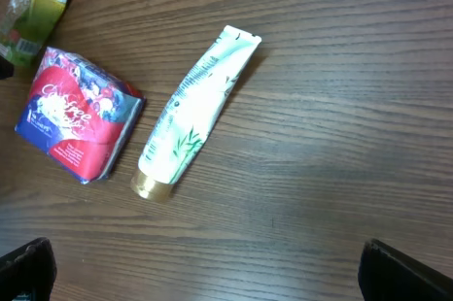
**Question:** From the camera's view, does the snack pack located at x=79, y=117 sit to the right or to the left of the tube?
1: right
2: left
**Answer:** 2

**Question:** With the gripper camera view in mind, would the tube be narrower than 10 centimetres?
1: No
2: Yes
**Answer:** 2

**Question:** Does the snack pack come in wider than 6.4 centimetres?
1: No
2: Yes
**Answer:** 2

